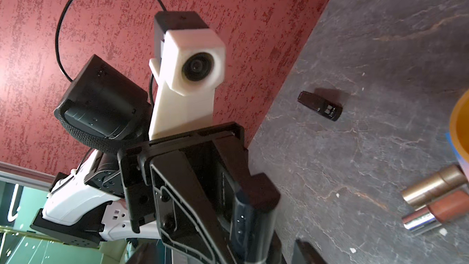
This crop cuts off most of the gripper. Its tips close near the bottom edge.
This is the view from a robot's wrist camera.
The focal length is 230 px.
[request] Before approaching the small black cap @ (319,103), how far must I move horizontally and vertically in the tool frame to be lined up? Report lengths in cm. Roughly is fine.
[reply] 18 cm to the right, 8 cm down
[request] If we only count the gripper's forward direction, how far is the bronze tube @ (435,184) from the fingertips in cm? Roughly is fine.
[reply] ~15 cm
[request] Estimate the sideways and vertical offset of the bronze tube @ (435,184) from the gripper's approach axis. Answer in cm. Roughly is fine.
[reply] 25 cm to the right, 9 cm down
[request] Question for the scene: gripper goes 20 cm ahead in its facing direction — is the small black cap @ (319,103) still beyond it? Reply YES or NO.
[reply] YES
